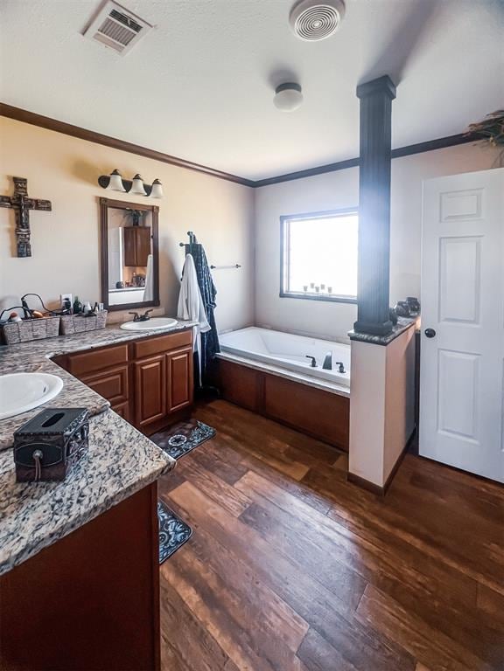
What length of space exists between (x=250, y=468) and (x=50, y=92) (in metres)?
2.72

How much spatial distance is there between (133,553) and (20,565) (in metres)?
0.27

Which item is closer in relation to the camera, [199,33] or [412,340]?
[199,33]

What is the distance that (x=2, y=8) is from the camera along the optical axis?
1.36 metres

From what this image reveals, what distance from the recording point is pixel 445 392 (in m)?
2.30

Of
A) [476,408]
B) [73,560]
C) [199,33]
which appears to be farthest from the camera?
[476,408]

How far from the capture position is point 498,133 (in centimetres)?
226

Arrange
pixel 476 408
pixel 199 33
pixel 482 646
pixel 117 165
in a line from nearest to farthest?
pixel 482 646
pixel 199 33
pixel 476 408
pixel 117 165

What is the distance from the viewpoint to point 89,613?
0.80 m

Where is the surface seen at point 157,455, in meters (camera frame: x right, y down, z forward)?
(-0.26, 0.33, 0.92)

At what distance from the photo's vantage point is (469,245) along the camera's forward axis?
2.11m

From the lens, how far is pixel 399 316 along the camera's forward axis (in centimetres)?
268

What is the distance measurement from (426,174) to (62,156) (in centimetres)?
295

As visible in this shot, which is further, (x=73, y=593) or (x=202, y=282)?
(x=202, y=282)

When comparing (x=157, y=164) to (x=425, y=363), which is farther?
(x=157, y=164)

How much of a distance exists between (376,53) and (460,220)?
1086 mm

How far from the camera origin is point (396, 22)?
144 centimetres

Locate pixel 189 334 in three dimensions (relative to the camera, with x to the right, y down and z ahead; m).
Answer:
(-0.56, -0.01, 2.97)

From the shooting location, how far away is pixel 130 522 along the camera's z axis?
2.82ft

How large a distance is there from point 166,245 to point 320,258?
5.56 ft

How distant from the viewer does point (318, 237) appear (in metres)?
3.75

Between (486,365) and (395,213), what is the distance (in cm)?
161

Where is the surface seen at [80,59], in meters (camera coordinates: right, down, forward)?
(-0.88, -1.42, 1.70)
